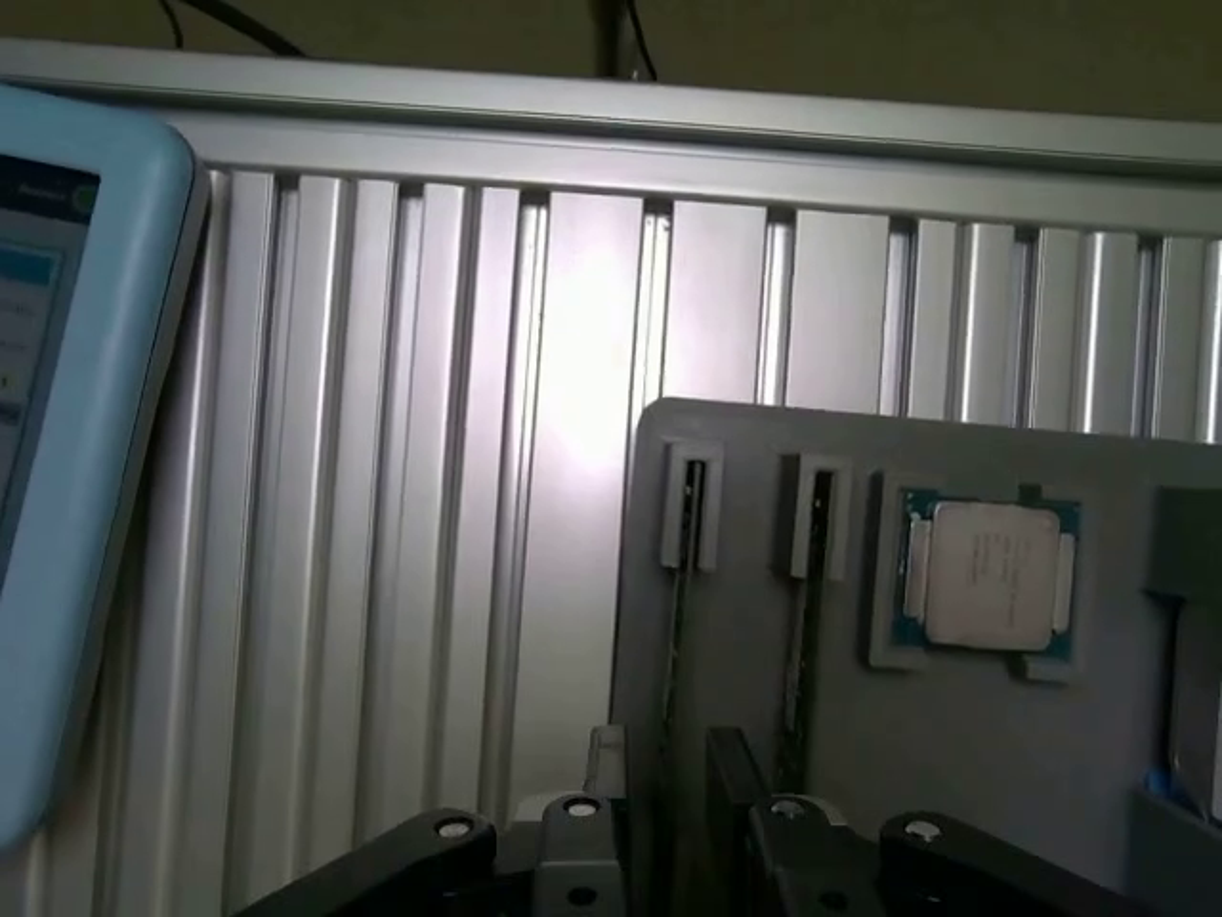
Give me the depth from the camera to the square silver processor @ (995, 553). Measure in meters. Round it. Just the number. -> 0.22
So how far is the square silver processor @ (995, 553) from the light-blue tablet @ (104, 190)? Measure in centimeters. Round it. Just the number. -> 27
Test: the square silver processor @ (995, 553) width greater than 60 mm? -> No
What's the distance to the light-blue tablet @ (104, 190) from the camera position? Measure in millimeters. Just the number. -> 207
